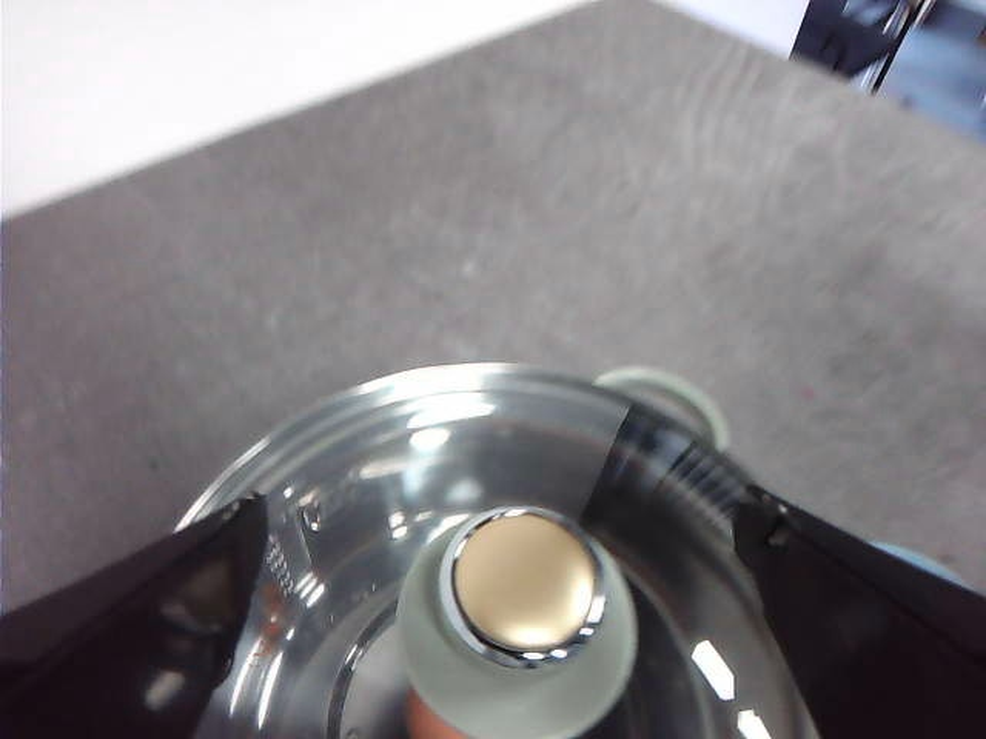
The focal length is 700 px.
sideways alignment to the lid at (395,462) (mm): 46 left
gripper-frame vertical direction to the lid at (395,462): down
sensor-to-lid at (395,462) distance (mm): 295
